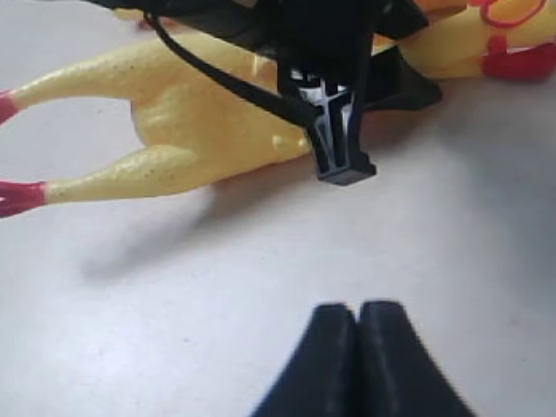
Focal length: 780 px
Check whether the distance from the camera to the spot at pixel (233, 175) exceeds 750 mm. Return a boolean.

false

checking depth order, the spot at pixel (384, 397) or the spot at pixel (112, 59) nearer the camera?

the spot at pixel (384, 397)

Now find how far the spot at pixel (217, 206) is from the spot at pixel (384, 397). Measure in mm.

401 mm

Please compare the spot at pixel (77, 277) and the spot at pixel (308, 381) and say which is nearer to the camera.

the spot at pixel (308, 381)

